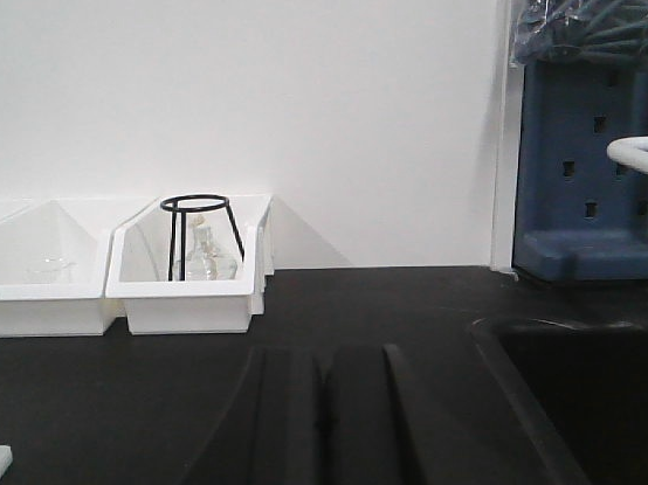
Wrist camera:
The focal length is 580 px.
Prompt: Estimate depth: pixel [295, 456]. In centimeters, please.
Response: 8.0

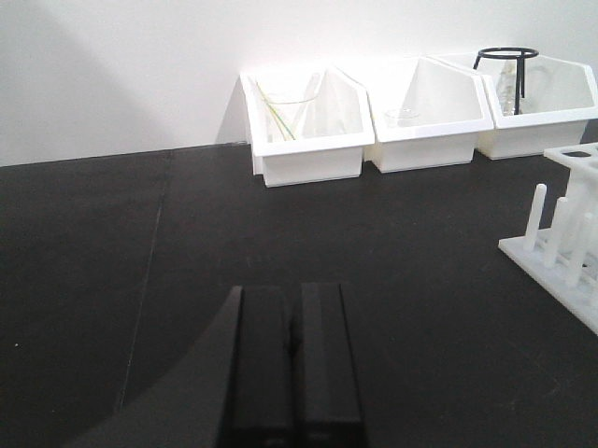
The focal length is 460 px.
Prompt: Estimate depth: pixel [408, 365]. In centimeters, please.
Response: 32.4

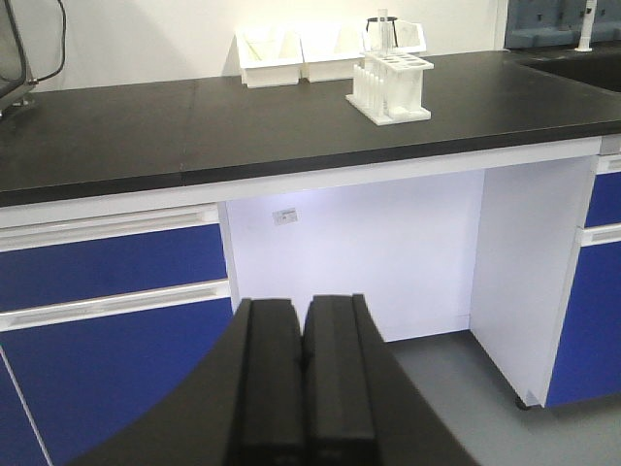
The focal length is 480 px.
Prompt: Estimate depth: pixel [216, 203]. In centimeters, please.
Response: 75.5

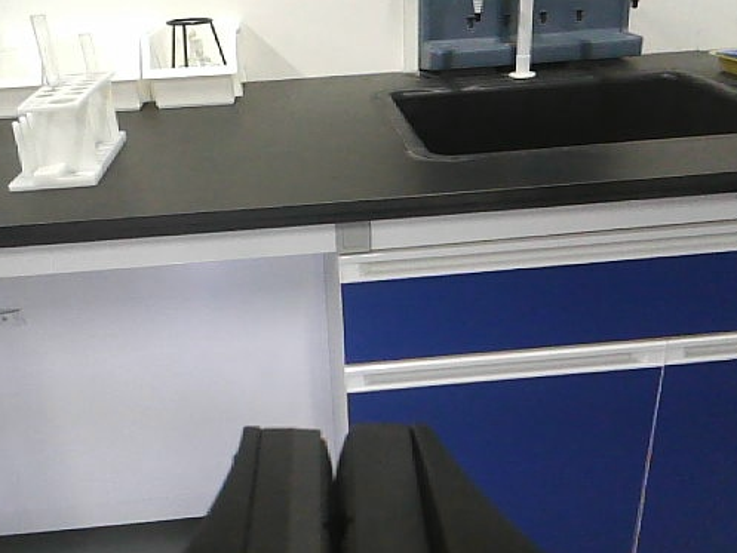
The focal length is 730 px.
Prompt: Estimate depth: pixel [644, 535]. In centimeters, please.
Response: 102.2

